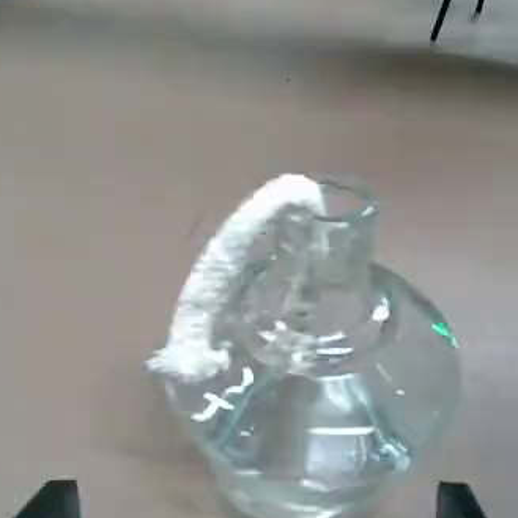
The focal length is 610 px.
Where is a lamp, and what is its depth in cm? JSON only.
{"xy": [315, 413], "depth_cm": 16.0}
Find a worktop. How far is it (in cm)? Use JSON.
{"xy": [24, 221], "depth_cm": 28.1}
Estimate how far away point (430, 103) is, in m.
0.408
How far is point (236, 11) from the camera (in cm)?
54.5
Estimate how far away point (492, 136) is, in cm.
37.4
